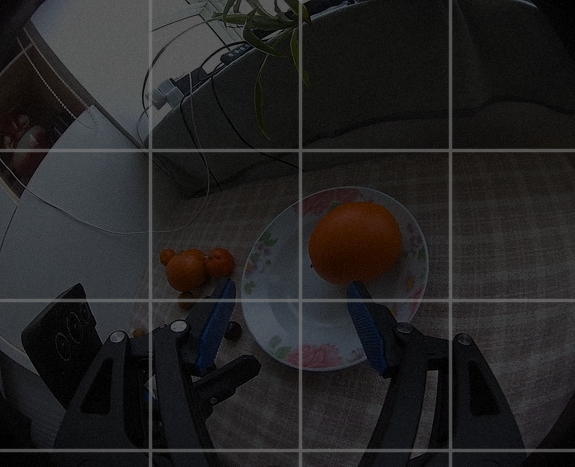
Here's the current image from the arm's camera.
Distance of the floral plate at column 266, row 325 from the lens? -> That's 193 mm.
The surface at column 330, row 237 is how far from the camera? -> Roughly 163 mm from the viewpoint.
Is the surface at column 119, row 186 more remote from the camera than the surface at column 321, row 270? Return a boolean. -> True
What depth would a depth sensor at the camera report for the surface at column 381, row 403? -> The surface at column 381, row 403 sits about 120 mm away.
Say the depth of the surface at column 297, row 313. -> 203 mm or so.
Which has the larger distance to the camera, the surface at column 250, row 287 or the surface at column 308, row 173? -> The surface at column 308, row 173, I'd say.
